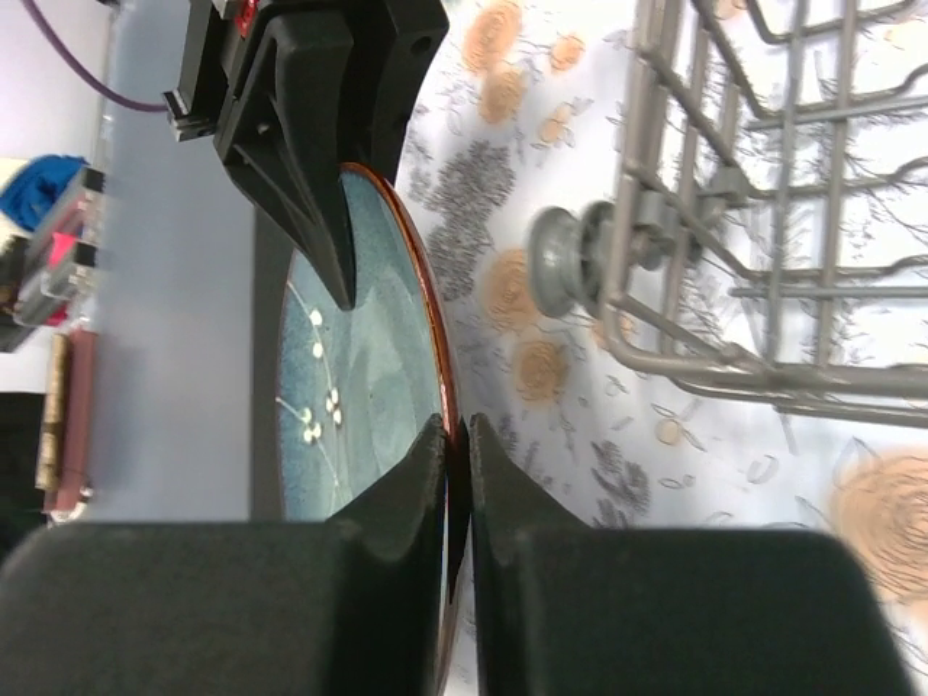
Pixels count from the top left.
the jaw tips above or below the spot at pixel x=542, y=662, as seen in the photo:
above
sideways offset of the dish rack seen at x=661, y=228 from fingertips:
0.05 m to the right
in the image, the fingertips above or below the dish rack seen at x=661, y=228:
below
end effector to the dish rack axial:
0.03 m
